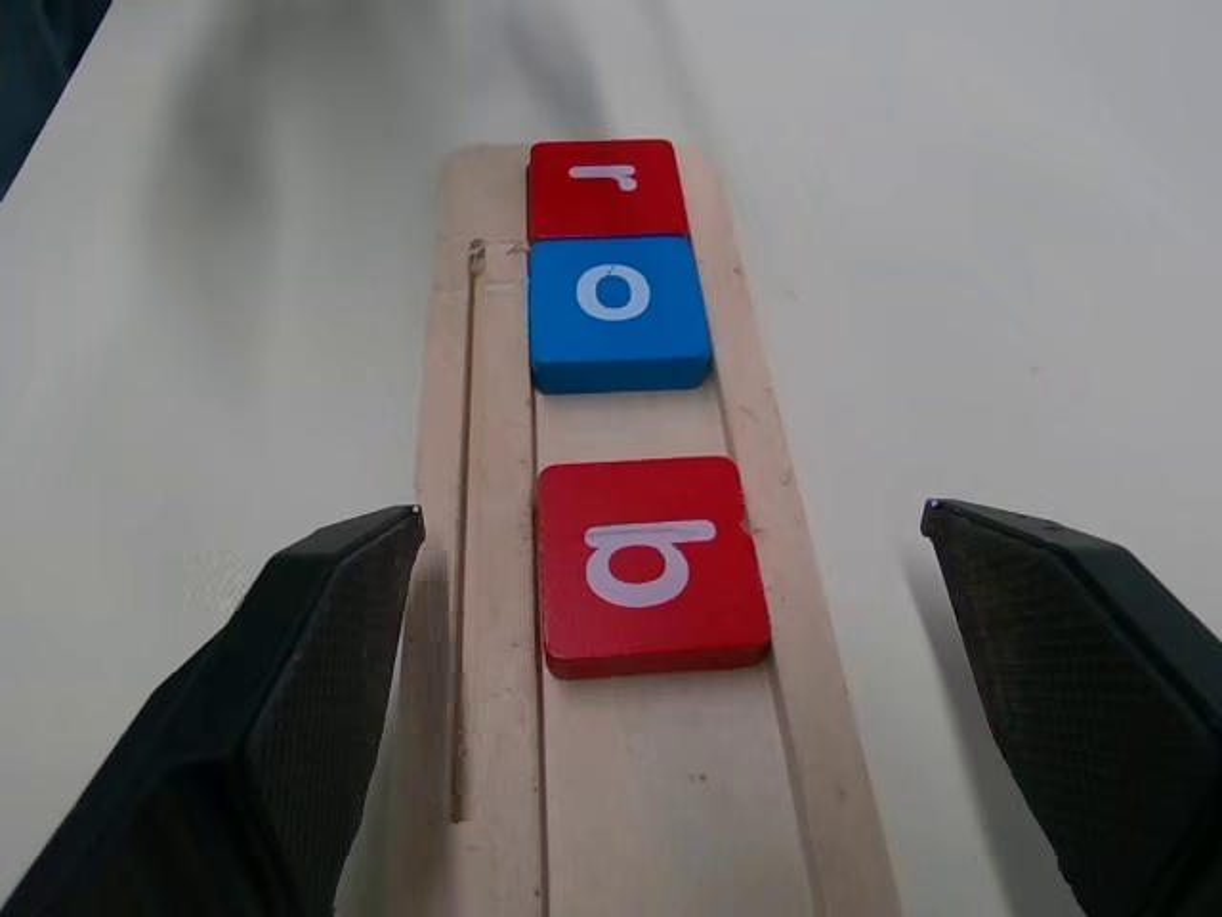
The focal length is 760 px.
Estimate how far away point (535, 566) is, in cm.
11.6
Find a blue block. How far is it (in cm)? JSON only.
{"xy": [615, 312], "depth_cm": 13.7}
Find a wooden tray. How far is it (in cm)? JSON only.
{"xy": [631, 767], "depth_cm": 10.2}
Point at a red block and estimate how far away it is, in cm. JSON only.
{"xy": [650, 562], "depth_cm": 11.1}
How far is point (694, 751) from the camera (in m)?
0.10
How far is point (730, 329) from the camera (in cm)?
14.2
